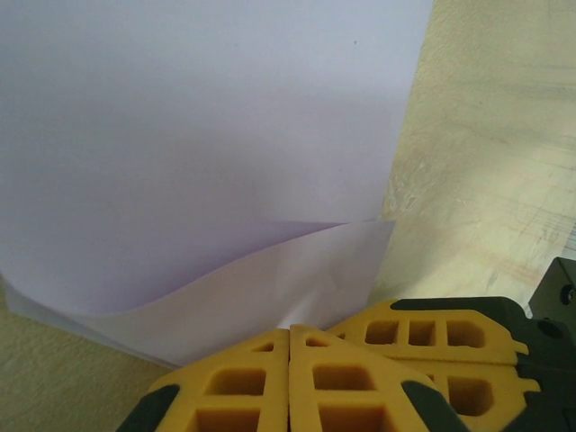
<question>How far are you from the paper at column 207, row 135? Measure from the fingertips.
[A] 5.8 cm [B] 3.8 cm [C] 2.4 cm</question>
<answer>A</answer>
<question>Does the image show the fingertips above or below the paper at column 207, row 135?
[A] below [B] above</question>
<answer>A</answer>
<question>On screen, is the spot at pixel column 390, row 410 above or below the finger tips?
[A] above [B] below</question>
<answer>B</answer>
